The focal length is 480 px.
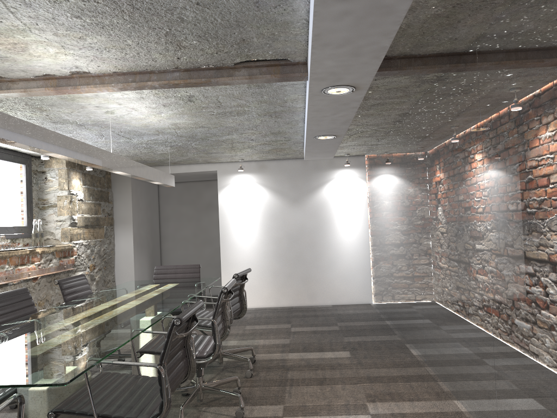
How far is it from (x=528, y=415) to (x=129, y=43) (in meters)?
2.58

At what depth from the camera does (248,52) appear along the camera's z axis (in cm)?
262

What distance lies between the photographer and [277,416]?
120 inches

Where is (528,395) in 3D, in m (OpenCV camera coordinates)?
(1.12, 0.83, 2.15)

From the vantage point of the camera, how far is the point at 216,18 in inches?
85.4

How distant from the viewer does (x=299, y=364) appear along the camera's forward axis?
4.12 m

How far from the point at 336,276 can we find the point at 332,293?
10.2 inches

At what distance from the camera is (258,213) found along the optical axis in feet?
23.2

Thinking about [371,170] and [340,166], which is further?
[340,166]

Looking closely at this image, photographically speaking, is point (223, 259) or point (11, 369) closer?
point (11, 369)

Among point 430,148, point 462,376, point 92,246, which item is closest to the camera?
point 462,376

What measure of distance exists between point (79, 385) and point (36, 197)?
4.03 meters

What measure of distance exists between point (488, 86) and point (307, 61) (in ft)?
3.26

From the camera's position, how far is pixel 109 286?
6.88 m

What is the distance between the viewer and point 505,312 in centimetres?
237

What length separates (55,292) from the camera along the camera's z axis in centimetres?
539

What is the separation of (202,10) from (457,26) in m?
1.25

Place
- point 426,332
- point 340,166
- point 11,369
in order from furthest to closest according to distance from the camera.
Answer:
point 340,166, point 426,332, point 11,369

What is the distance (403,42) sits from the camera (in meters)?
2.58

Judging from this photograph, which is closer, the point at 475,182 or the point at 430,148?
the point at 475,182

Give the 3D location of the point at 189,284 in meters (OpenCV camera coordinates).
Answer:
(-0.79, 0.67, 4.26)

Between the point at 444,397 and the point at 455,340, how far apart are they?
405mm

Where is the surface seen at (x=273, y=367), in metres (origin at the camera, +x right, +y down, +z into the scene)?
(-0.04, 1.34, 4.09)
